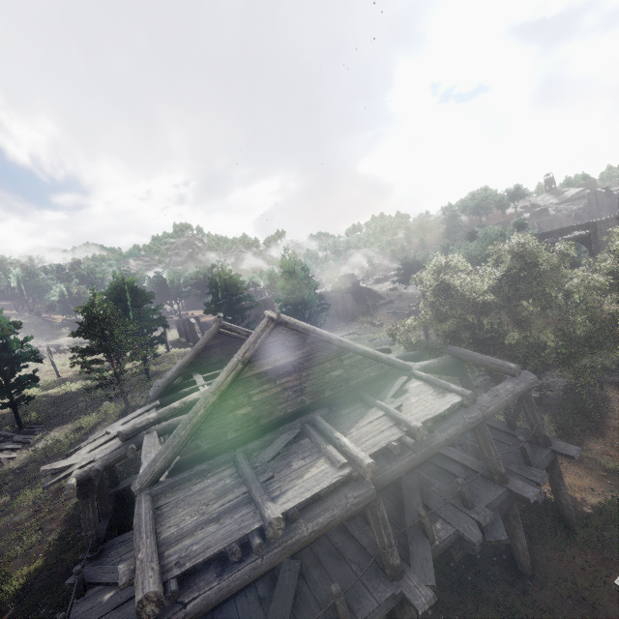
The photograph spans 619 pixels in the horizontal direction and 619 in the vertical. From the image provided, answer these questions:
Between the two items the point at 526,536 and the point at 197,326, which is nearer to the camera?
the point at 526,536

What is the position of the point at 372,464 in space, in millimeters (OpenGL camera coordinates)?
(1403, -3438, -6855)

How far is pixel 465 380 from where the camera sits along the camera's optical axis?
11984 mm

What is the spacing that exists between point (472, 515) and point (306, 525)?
479 centimetres

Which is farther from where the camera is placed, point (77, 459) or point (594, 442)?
point (594, 442)

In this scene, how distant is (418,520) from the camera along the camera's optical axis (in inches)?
298

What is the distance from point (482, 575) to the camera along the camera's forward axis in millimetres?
9086

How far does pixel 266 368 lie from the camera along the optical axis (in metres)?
8.59

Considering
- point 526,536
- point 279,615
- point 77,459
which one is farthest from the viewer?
point 77,459

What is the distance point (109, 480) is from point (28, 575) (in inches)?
145

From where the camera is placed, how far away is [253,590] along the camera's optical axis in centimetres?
745

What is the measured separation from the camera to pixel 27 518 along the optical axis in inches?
589

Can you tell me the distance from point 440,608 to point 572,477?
8.31 meters

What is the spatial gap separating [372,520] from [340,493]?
3.42 feet

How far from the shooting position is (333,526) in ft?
21.0

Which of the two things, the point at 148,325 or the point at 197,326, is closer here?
the point at 148,325

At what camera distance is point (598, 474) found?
12508mm

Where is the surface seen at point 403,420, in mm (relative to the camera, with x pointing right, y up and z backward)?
(2492, -2927, -8180)

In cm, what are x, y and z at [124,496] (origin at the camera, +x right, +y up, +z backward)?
(-894, -904, -1495)

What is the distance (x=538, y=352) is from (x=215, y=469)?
1261cm

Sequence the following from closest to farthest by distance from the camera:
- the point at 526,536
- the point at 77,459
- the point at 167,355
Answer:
the point at 526,536 < the point at 77,459 < the point at 167,355

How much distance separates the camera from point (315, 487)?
6.61 metres

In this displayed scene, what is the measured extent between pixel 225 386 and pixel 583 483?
1459 centimetres
